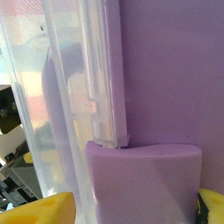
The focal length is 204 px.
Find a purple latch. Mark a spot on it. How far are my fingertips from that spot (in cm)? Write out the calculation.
Where the fingertips would meet: pixel (129, 201), depth ≈ 9.3 cm
Purple latch: pixel (142, 191), depth ≈ 8.3 cm
Forward = object depth - fingertip depth = 8.3 - 9.3 = -1.0 cm
Right of the fingertips ≈ 0.5 cm
Down from the fingertips ≈ -0.8 cm
Distance = √(forward² + right² + down²) = √((-1.0)² + 0.5² + (-0.8)²) = 1.4 cm
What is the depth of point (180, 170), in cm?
7.8
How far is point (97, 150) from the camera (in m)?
0.084
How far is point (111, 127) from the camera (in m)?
0.082
